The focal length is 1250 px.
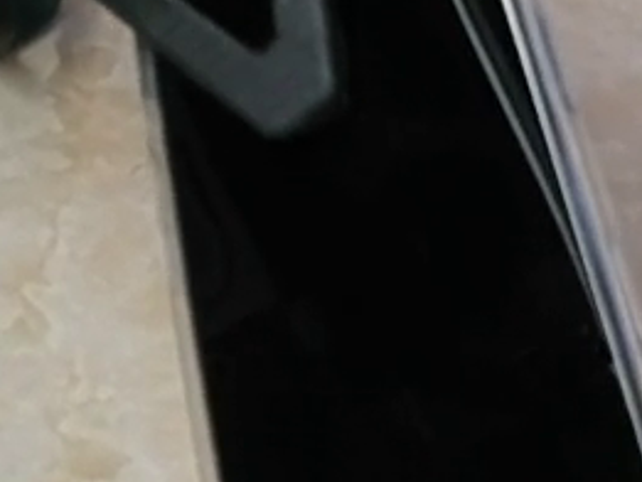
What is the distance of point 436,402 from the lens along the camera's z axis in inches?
7.45

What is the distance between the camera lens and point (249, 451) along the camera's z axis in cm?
20.1

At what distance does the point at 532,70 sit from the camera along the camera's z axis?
0.639ft

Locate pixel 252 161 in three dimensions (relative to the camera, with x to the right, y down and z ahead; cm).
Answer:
(-1.2, -1.4, 21.8)

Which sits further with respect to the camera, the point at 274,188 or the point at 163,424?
the point at 163,424

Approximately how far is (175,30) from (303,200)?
0.128 ft

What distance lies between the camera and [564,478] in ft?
0.576

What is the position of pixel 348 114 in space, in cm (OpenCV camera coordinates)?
(0.4, -2.1, 21.1)

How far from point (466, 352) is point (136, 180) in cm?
32.1

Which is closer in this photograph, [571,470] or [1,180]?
[571,470]

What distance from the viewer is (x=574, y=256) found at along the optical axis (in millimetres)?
183

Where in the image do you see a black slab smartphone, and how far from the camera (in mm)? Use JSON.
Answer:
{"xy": [414, 389], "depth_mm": 192}

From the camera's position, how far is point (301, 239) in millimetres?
210

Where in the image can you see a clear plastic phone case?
(628, 320)

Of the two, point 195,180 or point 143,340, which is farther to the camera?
point 143,340

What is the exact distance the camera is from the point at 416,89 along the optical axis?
20.6 centimetres

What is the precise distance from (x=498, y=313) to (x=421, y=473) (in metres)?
0.027

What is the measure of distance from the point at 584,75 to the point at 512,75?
0.374 meters

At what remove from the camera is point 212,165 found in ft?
0.727
